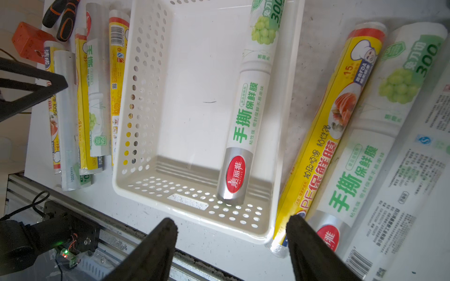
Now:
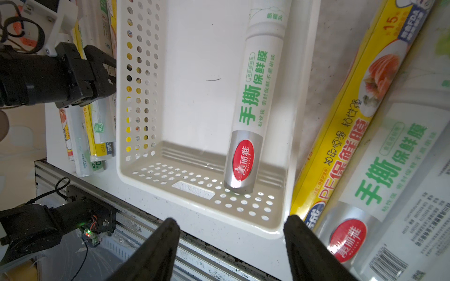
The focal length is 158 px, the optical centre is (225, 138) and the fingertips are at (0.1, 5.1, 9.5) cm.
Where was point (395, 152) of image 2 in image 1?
[357, 168]
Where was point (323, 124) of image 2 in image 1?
[302, 144]
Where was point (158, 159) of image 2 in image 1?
[152, 173]
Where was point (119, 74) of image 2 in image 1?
[124, 93]
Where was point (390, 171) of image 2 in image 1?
[354, 183]
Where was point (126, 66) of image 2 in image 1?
[131, 86]
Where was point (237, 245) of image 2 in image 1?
[227, 258]
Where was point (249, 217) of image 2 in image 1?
[241, 225]
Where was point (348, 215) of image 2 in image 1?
[324, 221]
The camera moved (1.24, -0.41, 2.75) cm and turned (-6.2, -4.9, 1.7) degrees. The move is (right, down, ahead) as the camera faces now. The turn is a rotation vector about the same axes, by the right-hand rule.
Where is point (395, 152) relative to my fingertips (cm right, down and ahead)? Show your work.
Same point in image 1: (357, 168)
Lens distortion: small
With the camera's turn undone = (357, 168) rotated by (6.2, 4.9, -1.7) degrees = (380, 148)
Shift in x = 380 - 395 = -15 px
Pixels from centre = 380 - 225 = 155 px
Depth = (focal length * move right - pixels from centre * move ahead) / shift = (158 * 1.24 - 155 * 2.75) / (-15) = (195.92 - 426.25) / (-15) = -230.33 / (-15) = 15.4 cm
Right of the camera = (x - centre x) * depth / focal length = (395 - 225) * 15.4 / 158 = 16.6 cm
Down from the camera = (y - centre y) * depth / focal length = (152 - 138) * 15.4 / 158 = 1.4 cm
From the fingertips = (right, down, depth) - fingertips = (16.6, 1.4, 15.4) - (0.1, 5.1, 9.5) = (16.5, -3.7, 5.9) cm
Between the fingers? no
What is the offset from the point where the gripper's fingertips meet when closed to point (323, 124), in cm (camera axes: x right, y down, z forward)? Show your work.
Same point in image 1: (302, 144)
Lens distortion: small
With the camera's turn undone = (302, 144) rotated by (6.2, 4.9, -1.7) degrees = (320, 124)
Shift in x = 320 - 323 = -3 px, too small to triangulate
Depth ≈ 18.8 cm
Right of the camera = (x - centre x) * depth / focal length = (323 - 225) * 18.8 / 158 = 11.7 cm
Down from the camera = (y - centre y) * depth / focal length = (124 - 138) * 18.8 / 158 = -1.7 cm
From the fingertips = (right, down, depth) - fingertips = (11.7, -1.7, 18.8) - (0.1, 5.1, 9.5) = (11.6, -6.8, 9.3) cm
Between the fingers? no
